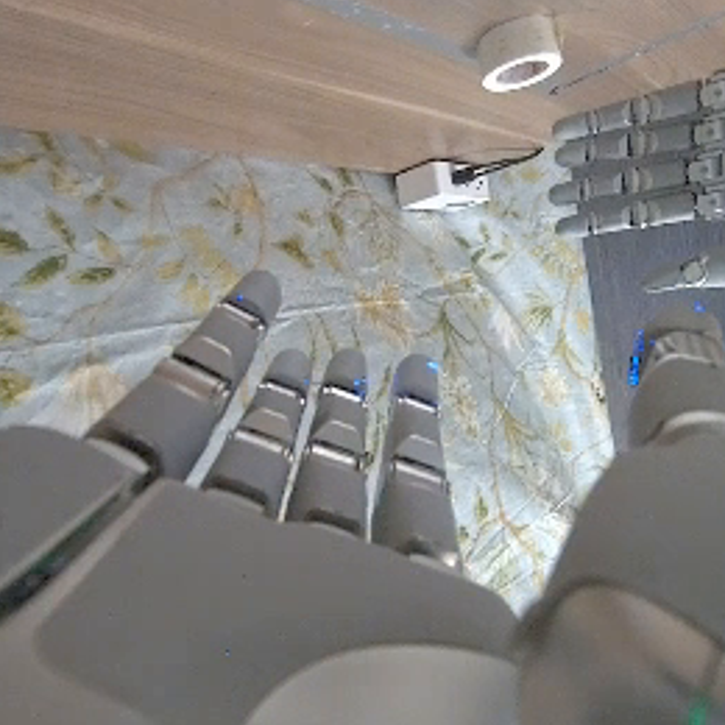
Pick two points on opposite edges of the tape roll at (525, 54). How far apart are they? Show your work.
Real size ≈ 6.4 cm
Opposite edges: (478, 64), (559, 43)
Apparent size = sqrt((559 - 478)^2 + (64 - 43)^2) = 84 px
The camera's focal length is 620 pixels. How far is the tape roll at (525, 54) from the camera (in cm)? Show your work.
Depth = focal length * real size / apparent size = 620 * 6.4 / 84 = 47.2 cm
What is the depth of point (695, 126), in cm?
39.8
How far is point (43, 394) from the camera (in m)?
0.466
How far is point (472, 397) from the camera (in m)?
0.826
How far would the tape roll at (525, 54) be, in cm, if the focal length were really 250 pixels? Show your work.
Depth = focal length * real size / apparent size = 250 * 6.4 / 84 = 19.0 cm
